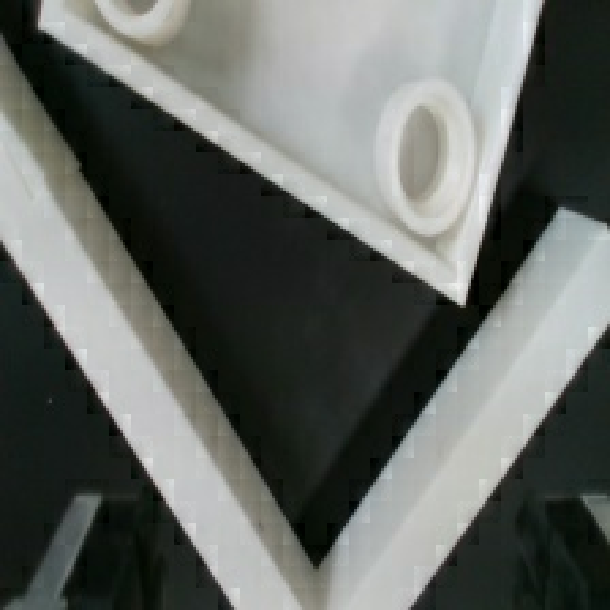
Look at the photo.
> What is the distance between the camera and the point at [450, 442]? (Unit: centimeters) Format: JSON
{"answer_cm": 17.6}
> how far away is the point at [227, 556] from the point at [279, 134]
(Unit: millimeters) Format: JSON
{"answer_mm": 100}
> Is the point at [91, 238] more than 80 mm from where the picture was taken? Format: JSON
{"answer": true}
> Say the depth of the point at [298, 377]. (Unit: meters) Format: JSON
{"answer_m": 0.195}
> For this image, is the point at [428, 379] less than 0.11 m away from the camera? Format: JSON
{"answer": false}
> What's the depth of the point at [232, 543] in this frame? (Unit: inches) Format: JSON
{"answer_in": 6.8}
